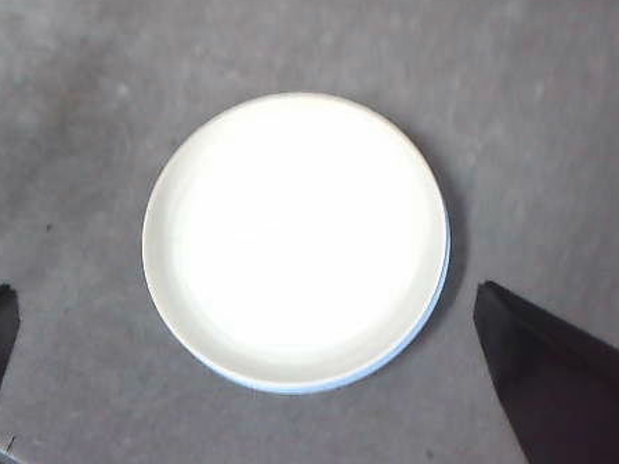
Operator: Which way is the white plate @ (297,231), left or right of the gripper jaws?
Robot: right
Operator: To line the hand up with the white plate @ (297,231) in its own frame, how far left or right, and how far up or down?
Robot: right 1.4 inches, down 5.4 inches
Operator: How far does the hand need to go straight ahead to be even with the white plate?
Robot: 11.2 inches
